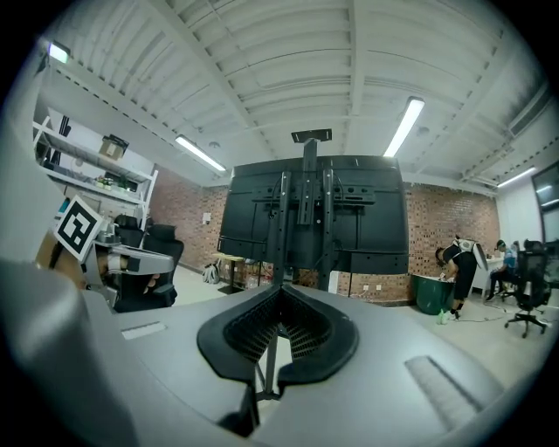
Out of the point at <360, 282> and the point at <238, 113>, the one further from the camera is the point at <360, 282>.
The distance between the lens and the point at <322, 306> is 0.07 meters.
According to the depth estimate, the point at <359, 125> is 1.41 meters from the camera.
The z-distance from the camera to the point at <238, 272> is 2.71 meters.
